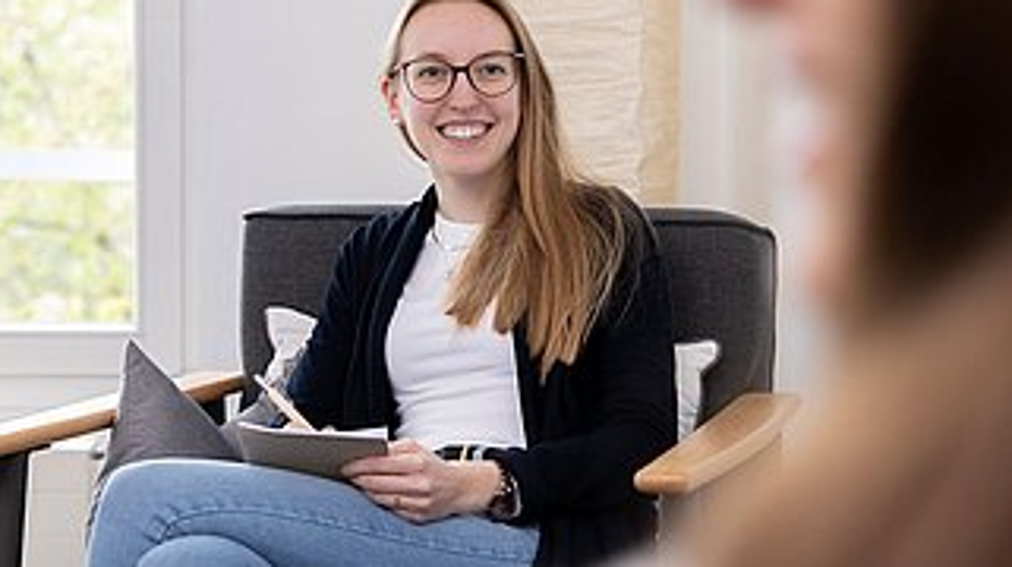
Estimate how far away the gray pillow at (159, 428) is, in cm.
332.6
